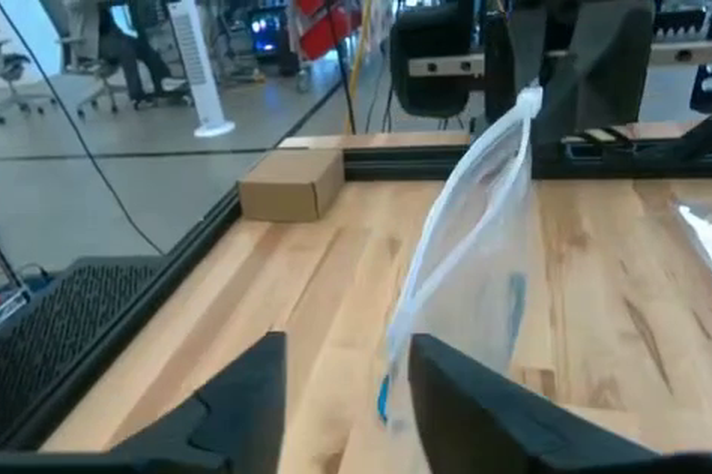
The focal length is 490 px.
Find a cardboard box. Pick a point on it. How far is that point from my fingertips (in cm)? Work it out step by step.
Where the fingertips would meet: at (350, 359), depth ≈ 11.0 cm
Cardboard box: at (290, 188), depth ≈ 57.8 cm
Forward = object depth - fingertip depth = 57.8 - 11.0 = 46.8 cm
Right of the fingertips ≈ -2.8 cm
Down from the fingertips ≈ -12.1 cm
Straight-line distance = √(forward² + right² + down²) = √(46.8² + (-2.8)² + (-12.1)²) = 48.4 cm
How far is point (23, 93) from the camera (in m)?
4.866
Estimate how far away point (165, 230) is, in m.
2.294
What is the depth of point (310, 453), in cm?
32.4
